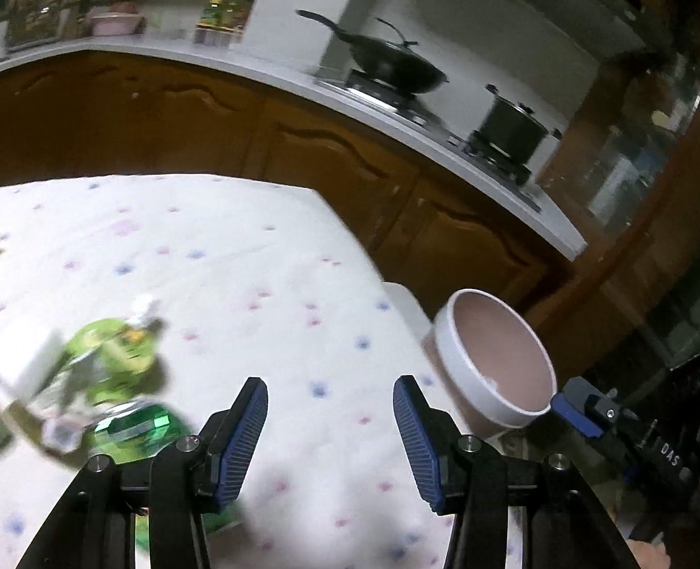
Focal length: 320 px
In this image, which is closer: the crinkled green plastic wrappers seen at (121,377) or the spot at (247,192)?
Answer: crinkled green plastic wrappers seen at (121,377)
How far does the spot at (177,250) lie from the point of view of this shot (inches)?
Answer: 11.2
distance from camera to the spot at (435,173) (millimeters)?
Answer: 734
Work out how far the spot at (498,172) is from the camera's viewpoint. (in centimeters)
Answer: 84.8
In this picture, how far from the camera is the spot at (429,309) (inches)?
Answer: 37.6
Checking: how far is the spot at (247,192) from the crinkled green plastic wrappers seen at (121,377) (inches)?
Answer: 11.8
